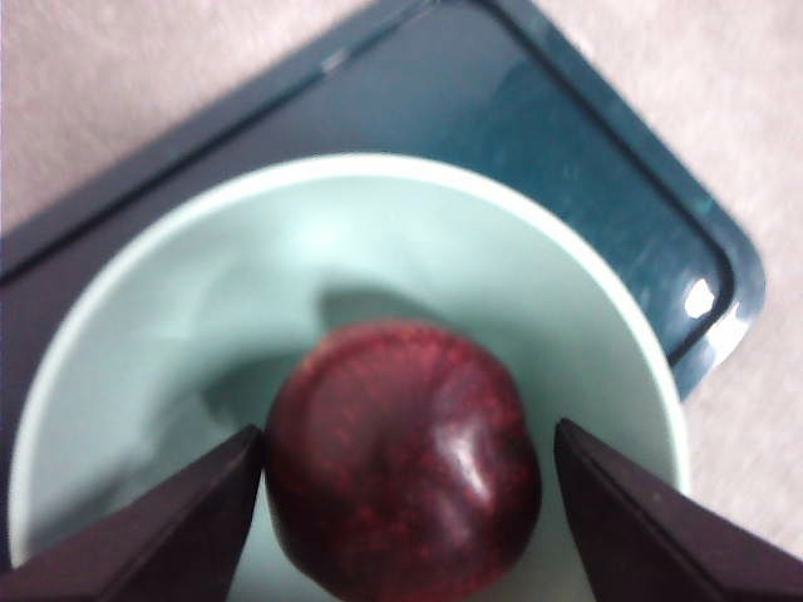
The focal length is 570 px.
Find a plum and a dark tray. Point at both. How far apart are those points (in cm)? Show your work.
Plum: at (402, 465), depth ≈ 9.4 cm
Dark tray: at (565, 126), depth ≈ 19.7 cm
Gap in the image plane ≈ 10.3 cm
Depth gap = 19.7 − 9.4 = 10.3 cm
Total distance = √(gap in the image plane² + depth gap²) = √(10.3² + 10.3²) = 14.6 cm
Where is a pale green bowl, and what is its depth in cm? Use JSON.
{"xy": [377, 171], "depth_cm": 12.0}
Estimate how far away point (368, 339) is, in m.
0.107
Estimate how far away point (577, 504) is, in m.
0.108
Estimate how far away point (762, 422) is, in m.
0.188
